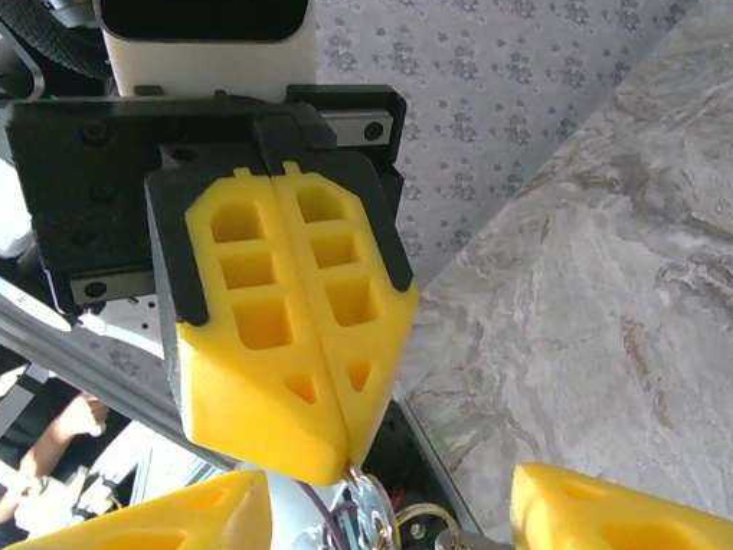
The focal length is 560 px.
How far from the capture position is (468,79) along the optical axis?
2.585 feet

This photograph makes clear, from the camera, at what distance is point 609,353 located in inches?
19.07

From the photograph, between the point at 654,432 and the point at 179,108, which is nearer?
the point at 179,108

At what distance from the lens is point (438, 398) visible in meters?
0.618

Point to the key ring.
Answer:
[405, 527]

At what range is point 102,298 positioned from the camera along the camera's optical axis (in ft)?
0.536

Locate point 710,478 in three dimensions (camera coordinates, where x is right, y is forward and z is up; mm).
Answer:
(227, 359, -135)

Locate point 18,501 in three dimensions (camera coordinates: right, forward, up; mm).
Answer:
(-747, 1215, -487)

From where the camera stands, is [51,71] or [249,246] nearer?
[249,246]

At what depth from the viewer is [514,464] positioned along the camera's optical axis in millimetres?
486

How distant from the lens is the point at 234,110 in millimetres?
138

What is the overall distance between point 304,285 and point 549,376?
455 millimetres

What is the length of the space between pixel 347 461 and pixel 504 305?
557 mm

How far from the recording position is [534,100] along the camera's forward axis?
32.29 inches

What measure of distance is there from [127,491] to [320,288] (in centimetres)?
130.8

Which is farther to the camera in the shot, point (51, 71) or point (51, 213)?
point (51, 71)

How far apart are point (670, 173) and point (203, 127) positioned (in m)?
0.568

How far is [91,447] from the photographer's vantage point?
1.342 m
